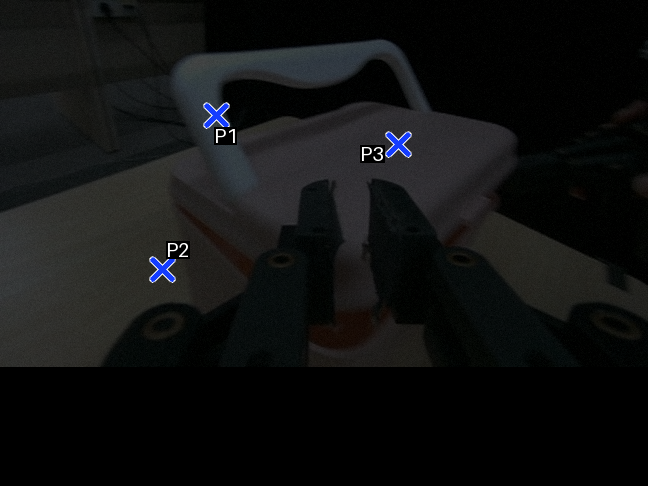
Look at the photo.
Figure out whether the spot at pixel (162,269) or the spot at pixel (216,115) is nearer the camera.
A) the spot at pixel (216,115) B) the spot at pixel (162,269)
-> A
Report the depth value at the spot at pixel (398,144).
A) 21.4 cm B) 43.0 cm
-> A
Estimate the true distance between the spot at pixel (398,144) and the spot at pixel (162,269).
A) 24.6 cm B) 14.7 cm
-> A
